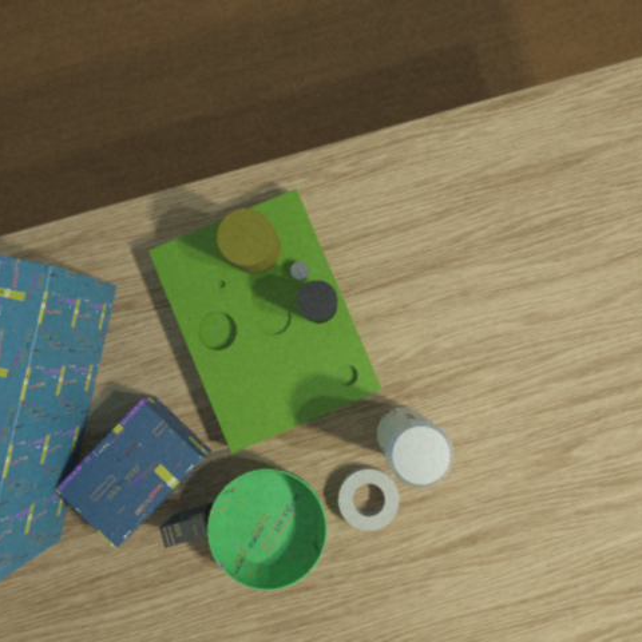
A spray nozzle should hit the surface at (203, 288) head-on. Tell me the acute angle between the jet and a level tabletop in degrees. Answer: Approximately 90°.
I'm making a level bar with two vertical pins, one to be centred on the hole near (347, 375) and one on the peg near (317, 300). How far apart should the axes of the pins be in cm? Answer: Approximately 7 cm.
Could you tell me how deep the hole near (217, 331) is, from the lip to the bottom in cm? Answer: Approximately 1 cm.
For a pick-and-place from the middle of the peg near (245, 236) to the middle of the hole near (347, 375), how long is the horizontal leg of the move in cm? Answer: Approximately 15 cm.
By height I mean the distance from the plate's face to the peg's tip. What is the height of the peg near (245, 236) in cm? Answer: Approximately 6 cm.
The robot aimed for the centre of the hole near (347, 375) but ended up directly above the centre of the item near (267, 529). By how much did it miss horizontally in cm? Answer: Approximately 16 cm.
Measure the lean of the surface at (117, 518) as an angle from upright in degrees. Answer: Approximately 90°.
